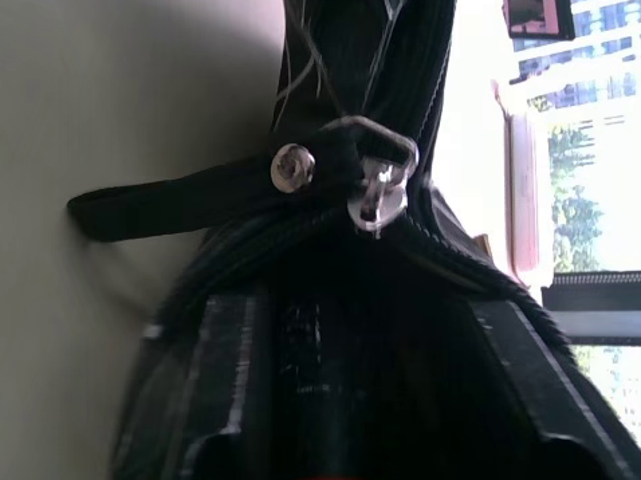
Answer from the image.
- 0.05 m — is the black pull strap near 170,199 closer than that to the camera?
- no
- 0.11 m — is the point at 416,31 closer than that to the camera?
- yes
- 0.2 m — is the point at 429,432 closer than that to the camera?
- yes
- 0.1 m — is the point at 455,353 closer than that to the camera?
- yes
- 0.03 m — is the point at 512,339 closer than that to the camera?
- no
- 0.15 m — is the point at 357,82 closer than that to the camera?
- yes
